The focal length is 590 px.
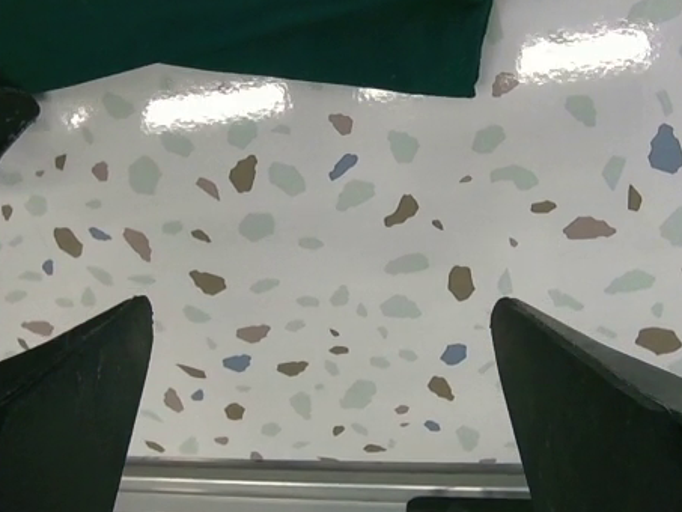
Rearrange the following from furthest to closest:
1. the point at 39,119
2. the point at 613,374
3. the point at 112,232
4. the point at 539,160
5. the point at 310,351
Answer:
the point at 310,351 → the point at 112,232 → the point at 39,119 → the point at 539,160 → the point at 613,374

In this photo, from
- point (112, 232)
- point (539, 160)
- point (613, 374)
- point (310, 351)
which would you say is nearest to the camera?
point (613, 374)

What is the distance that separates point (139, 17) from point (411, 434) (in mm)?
262

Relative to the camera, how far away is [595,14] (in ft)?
0.691

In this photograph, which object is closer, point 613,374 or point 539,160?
point 613,374

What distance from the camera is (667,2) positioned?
0.205m

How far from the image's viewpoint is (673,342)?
0.286 metres

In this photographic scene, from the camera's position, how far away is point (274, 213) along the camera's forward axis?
279 millimetres

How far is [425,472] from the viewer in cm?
36.6

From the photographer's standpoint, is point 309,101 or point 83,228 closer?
point 309,101

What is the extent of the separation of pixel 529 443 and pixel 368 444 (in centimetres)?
24.8

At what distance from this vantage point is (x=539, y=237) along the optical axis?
0.869 ft

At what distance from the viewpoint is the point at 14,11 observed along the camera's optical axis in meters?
0.233

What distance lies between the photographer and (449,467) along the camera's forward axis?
360 mm

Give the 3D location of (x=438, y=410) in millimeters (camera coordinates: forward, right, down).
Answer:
(335, 55, 86)

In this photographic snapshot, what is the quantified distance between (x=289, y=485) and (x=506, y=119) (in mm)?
276

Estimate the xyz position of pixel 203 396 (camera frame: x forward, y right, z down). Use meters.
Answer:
(0.359, -0.083, 0.085)

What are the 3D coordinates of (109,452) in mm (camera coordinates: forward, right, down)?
(120, -47, 40)

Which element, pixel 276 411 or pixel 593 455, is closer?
pixel 593 455

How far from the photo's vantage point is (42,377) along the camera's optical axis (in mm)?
92

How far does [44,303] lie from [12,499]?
0.281 m

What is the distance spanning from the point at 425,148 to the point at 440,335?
10.3 centimetres

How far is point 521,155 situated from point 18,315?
0.962ft
